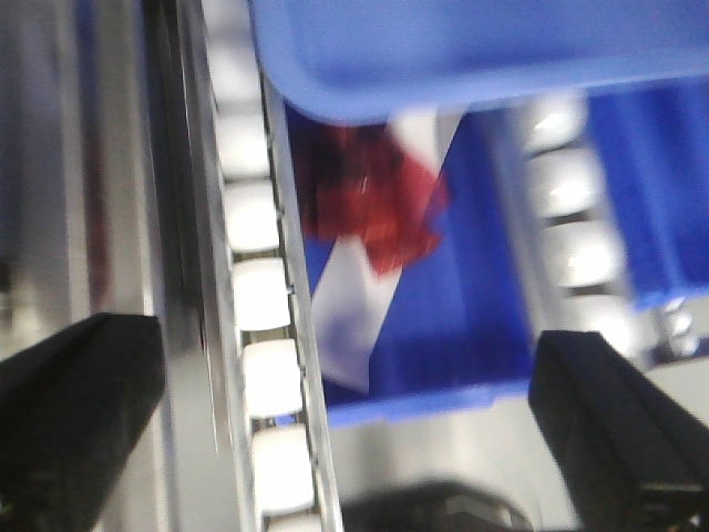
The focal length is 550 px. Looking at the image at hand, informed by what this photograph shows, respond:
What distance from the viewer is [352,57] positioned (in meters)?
0.240

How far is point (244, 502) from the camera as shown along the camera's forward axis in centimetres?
22.3

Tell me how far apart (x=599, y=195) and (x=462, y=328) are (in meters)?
0.525

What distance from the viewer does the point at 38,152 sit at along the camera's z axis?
238 mm

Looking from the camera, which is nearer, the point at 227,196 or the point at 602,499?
the point at 602,499

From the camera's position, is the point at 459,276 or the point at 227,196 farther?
the point at 459,276

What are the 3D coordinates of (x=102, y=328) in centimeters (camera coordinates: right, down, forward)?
(-4.6, 1.7, 10.6)

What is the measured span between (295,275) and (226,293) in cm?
3.1

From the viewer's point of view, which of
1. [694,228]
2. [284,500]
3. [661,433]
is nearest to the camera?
[661,433]

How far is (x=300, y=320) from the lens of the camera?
23.8 centimetres

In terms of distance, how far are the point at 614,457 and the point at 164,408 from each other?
213 mm

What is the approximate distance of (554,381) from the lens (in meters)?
0.108

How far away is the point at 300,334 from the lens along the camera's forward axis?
0.778 feet

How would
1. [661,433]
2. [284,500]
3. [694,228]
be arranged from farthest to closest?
[694,228] → [284,500] → [661,433]

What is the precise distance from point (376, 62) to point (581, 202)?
0.380ft

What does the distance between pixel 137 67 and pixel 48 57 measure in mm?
40

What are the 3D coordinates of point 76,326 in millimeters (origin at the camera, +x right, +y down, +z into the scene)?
(-52, 16, 108)

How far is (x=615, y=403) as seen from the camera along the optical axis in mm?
92

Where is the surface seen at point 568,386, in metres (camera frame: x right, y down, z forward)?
(0.041, 0.026, 0.100)

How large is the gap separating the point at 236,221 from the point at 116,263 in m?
0.061

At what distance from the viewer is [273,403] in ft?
0.755

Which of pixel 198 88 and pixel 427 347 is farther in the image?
pixel 427 347

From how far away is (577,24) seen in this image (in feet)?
0.813
